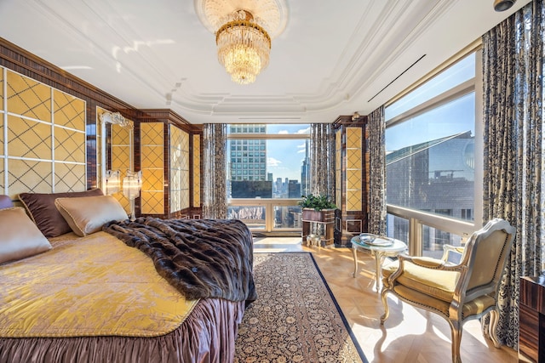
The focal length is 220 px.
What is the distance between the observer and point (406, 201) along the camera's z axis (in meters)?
3.57

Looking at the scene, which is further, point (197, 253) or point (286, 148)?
point (286, 148)

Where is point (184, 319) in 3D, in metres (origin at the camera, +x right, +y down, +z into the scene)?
(-0.40, 0.63, 1.00)

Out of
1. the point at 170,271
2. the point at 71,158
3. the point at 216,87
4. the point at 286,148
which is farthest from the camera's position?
the point at 286,148

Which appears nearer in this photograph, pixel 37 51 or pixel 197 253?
pixel 197 253

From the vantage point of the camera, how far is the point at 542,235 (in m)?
1.61

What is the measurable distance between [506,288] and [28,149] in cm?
477

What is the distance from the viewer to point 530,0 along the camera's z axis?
1636mm

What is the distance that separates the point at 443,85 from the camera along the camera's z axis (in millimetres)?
2734

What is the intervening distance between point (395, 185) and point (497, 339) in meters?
2.44

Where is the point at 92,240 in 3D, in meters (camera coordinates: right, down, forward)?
(-1.68, 0.55, 2.03)

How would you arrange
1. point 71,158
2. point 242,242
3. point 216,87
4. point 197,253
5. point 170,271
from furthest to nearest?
1. point 216,87
2. point 71,158
3. point 242,242
4. point 197,253
5. point 170,271

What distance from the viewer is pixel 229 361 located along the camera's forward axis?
1.39m

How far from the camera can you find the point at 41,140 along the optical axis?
2459mm

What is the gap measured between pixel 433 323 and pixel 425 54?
9.03 ft

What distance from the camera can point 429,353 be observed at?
68.6 inches

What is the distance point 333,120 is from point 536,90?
3.37 meters

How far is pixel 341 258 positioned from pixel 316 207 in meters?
1.08

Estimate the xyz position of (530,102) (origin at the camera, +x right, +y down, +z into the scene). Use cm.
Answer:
(198, -61, 167)

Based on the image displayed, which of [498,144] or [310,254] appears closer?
[498,144]

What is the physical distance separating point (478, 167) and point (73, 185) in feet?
15.5

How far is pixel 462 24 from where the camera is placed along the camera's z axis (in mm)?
1880

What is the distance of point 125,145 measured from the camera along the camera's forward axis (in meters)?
3.91
